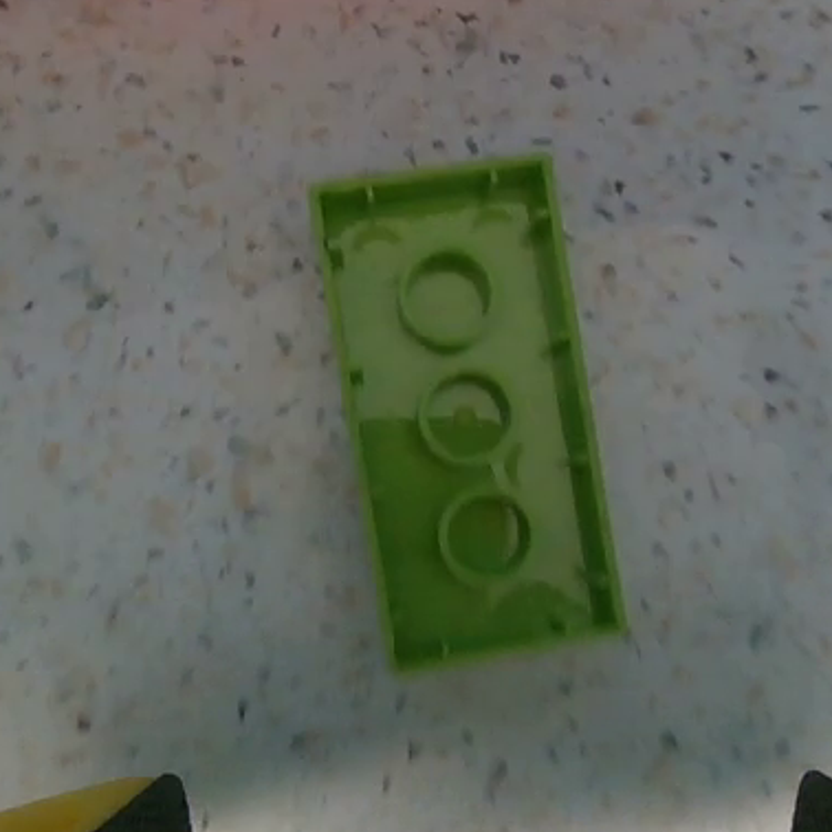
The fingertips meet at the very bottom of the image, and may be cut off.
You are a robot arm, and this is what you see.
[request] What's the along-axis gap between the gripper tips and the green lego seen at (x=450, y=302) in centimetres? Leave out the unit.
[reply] 4.5
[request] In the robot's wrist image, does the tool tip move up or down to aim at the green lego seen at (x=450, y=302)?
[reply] up
